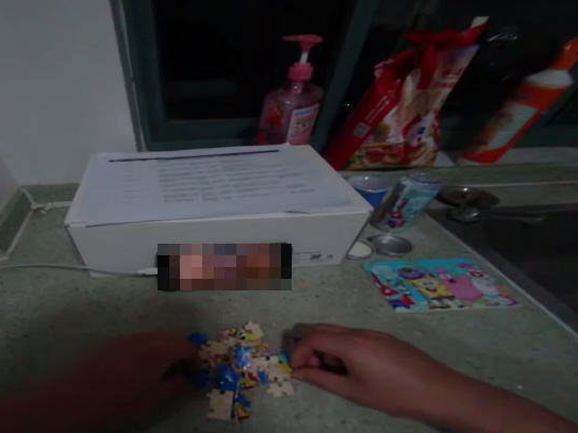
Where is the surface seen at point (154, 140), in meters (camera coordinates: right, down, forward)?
(-0.257, -0.195, 0.609)

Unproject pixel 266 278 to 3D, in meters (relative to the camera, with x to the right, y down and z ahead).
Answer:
(-0.029, 0.102, 0.409)

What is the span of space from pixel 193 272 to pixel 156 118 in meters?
0.427

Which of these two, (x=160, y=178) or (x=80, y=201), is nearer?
(x=80, y=201)

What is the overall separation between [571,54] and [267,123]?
1.476 feet

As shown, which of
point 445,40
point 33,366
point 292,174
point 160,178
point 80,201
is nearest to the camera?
point 33,366

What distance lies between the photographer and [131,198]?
362 mm

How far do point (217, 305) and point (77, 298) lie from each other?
0.586 feet

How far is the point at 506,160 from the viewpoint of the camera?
0.853m

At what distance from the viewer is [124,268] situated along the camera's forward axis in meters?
0.363

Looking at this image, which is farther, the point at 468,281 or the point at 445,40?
the point at 445,40

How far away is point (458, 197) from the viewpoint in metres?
0.705

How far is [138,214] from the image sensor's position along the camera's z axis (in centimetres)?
34.1

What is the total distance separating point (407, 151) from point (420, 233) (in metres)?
0.176

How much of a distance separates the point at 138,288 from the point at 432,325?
0.351 metres

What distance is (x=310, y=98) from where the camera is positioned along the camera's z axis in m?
0.584

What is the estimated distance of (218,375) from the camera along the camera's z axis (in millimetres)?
296

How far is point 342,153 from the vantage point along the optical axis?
67.2cm

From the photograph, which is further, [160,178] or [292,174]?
[292,174]

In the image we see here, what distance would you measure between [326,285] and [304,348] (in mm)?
144

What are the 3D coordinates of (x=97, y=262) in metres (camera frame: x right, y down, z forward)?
(-0.235, 0.073, 0.359)

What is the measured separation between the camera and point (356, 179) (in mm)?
496

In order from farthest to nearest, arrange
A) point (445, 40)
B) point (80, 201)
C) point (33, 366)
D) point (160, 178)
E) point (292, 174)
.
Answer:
1. point (445, 40)
2. point (292, 174)
3. point (160, 178)
4. point (80, 201)
5. point (33, 366)
